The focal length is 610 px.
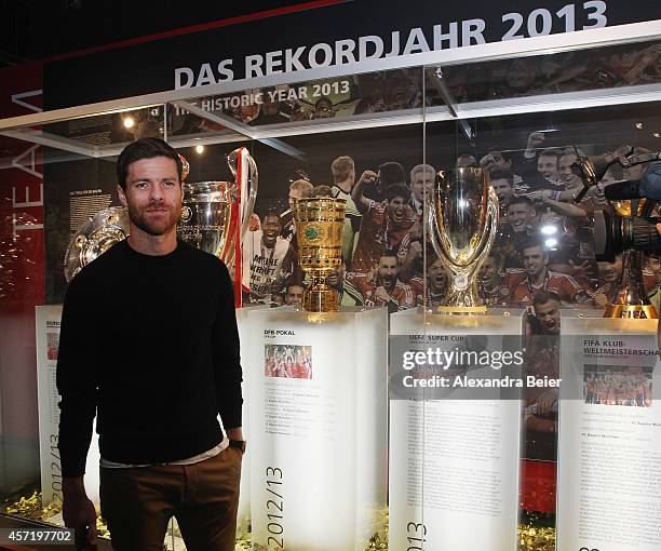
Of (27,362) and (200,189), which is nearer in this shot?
(200,189)

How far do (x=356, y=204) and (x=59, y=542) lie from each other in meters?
1.54

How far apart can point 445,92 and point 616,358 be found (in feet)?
2.89

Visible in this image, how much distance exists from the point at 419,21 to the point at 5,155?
1.75m

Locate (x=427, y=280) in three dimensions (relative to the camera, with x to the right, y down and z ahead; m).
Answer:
(0.29, 0.01, 1.82)

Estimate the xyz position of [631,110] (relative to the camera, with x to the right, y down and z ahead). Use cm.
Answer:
(83, -46, 169)

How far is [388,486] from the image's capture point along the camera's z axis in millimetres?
1899

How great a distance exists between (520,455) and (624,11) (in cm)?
162

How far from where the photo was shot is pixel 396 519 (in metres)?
1.86

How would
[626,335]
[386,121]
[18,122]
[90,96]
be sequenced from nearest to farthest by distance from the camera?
1. [626,335]
2. [386,121]
3. [18,122]
4. [90,96]

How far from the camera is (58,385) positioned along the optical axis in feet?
5.31

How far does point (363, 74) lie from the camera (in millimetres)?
1812

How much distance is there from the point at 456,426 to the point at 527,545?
416mm

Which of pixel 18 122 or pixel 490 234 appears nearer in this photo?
pixel 490 234

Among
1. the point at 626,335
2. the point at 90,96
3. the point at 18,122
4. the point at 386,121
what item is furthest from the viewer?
the point at 90,96

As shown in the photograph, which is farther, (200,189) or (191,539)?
(200,189)

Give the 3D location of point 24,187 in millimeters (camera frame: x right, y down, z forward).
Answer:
(-1206, -347, 2404)

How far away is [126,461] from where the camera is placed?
62.8 inches

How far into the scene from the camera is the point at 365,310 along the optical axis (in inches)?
74.5

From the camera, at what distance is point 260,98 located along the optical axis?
200cm

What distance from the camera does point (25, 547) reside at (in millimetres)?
2229

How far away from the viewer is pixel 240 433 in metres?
1.80

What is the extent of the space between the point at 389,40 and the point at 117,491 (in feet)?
6.42
